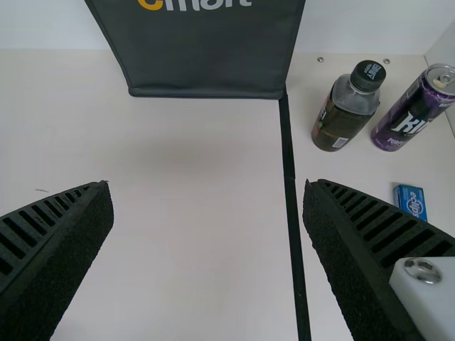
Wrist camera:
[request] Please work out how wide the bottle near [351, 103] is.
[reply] That'd be about 6.6 cm.
